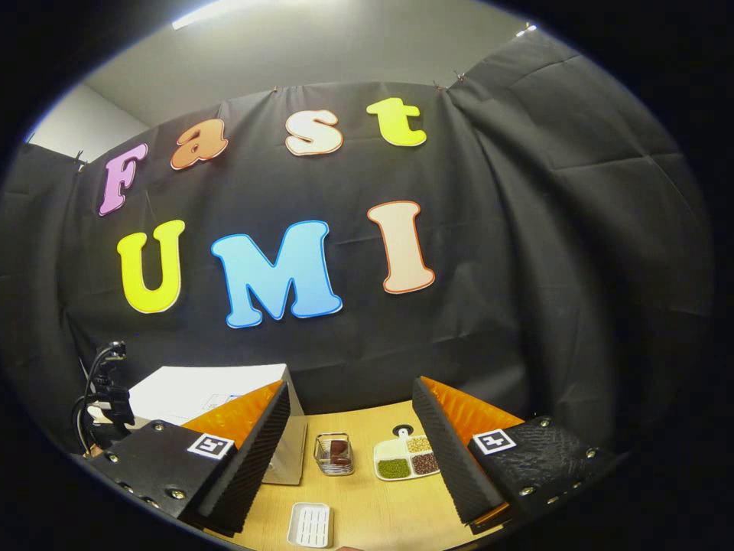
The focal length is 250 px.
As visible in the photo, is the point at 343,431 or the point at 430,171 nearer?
the point at 343,431

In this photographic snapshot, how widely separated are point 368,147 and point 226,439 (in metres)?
0.862

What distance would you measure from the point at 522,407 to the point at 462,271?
0.608 metres

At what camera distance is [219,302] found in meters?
0.622

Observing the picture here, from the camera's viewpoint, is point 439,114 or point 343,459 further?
point 439,114

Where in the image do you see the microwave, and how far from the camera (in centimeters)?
[202,392], 37.6 centimeters

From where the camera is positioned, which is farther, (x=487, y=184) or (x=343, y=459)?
(x=487, y=184)

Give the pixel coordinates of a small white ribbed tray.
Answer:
[310, 525]

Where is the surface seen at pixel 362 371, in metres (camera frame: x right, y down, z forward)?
(-0.011, 0.328, 0.688)

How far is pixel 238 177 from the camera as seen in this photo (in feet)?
2.056

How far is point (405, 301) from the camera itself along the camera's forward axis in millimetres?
730

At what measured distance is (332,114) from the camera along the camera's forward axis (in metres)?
0.695

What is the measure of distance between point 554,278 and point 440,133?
0.693m

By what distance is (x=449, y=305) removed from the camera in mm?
745

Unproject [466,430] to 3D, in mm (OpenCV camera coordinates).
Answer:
(45, 75, 80)

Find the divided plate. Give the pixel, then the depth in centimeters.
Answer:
[406, 458], 37.9 centimeters

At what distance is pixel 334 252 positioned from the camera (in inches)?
27.49

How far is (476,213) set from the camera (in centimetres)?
74.0

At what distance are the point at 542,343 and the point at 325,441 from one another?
69.8cm

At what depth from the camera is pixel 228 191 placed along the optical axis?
621mm
